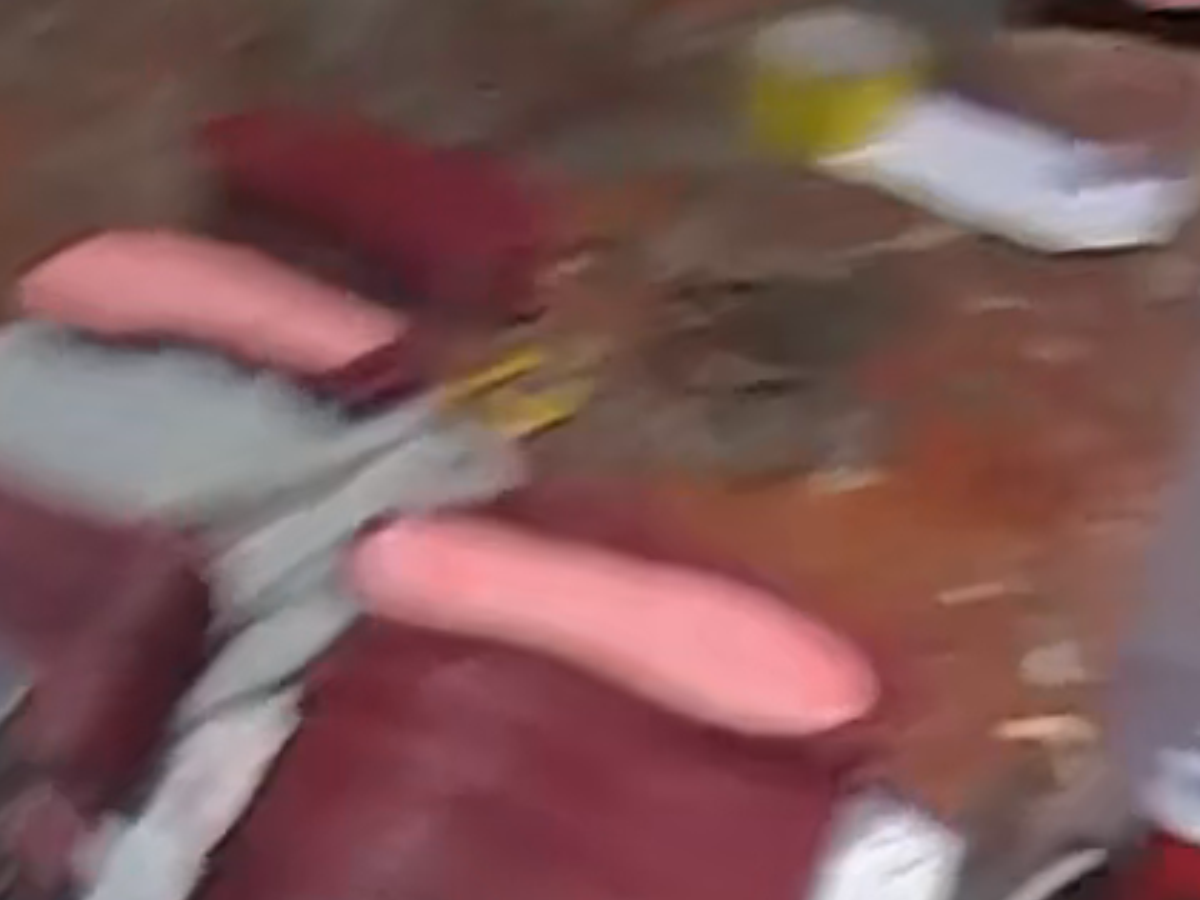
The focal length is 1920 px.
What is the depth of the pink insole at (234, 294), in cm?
106.3
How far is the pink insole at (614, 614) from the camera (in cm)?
80.3
